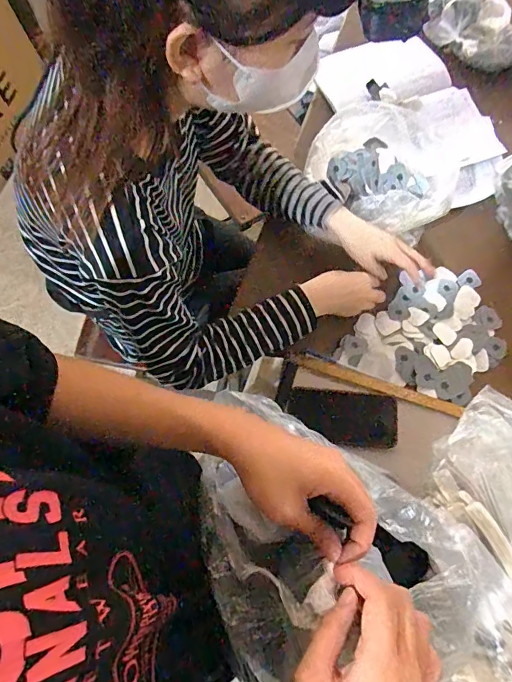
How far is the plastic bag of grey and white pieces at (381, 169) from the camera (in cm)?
75.6
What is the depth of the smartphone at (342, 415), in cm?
65.7
